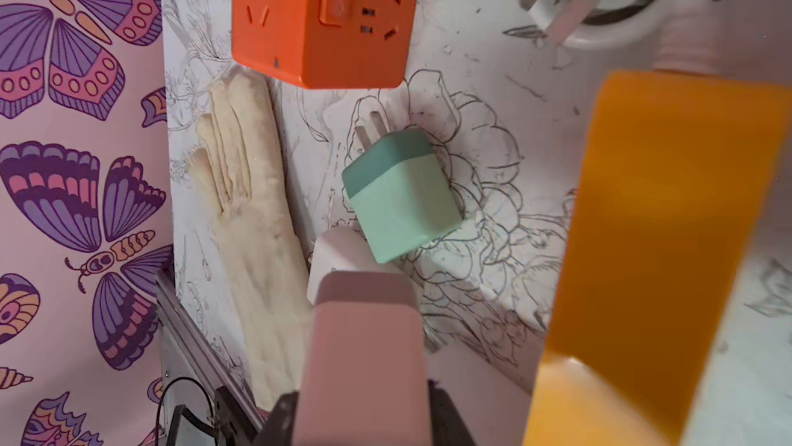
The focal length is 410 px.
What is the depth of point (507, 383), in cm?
17.2
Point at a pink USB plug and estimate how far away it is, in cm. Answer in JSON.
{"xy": [360, 440], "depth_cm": 7.0}
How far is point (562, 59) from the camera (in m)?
0.141
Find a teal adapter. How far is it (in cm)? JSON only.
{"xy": [396, 184], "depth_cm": 17.1}
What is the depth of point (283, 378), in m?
0.308
